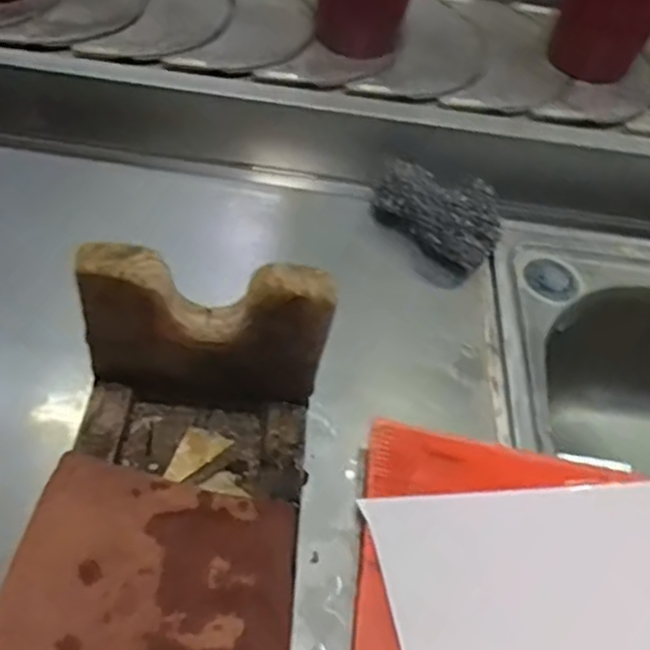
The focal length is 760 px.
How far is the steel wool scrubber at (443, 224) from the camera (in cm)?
55.3
